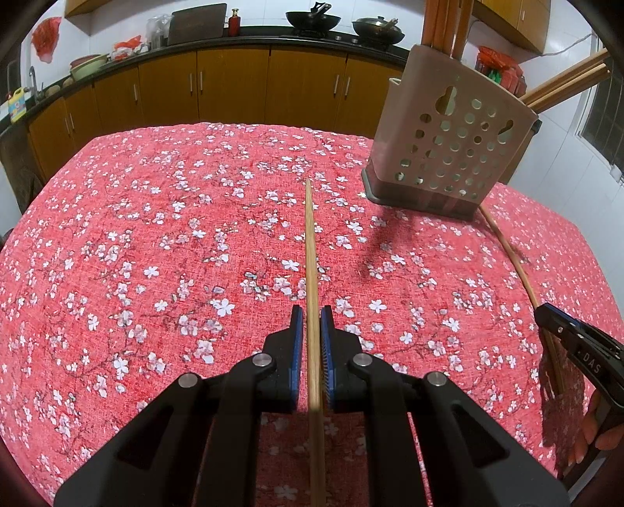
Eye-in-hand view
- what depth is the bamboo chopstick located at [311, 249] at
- About 148 mm
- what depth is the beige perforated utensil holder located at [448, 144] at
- About 159 mm
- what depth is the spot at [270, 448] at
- About 84 mm
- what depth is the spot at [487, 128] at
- About 138 mm
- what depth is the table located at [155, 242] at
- About 148 mm
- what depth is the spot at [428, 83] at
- About 120 mm
